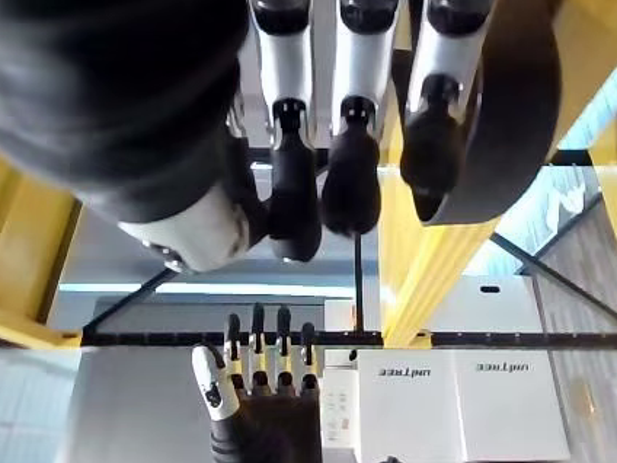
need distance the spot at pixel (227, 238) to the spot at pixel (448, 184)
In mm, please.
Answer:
Around 58 mm
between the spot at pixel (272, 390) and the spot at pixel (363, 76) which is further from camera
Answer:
The spot at pixel (272, 390)
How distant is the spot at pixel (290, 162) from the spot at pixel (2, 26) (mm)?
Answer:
Around 81 mm
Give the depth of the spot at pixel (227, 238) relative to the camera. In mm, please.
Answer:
Around 102 mm
